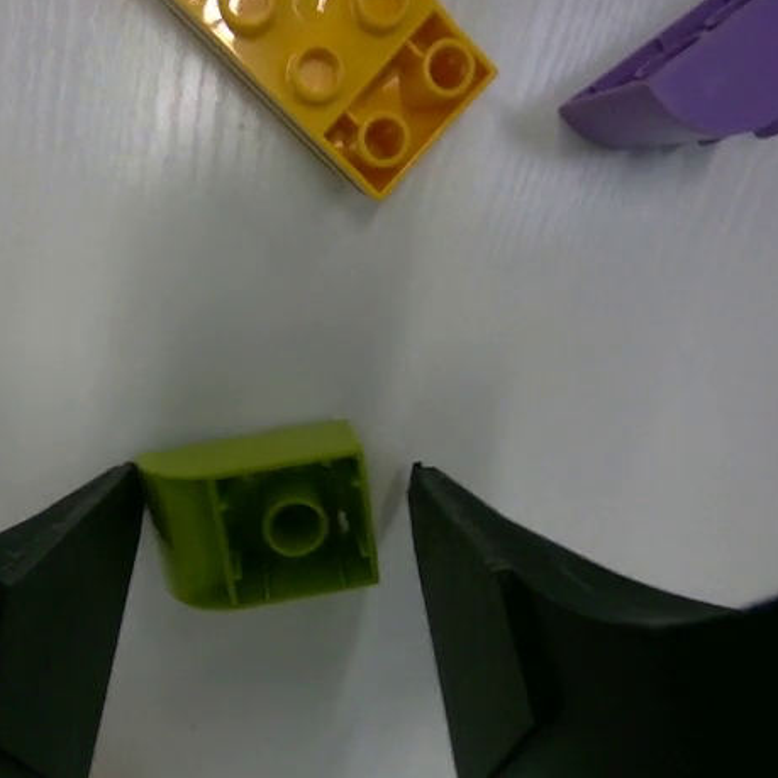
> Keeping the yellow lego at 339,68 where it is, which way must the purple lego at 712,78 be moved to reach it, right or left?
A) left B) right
A
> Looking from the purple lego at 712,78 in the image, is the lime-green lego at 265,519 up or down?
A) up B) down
B
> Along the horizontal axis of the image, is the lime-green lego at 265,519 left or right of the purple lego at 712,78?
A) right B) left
B
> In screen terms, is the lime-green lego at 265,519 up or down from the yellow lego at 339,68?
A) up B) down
B
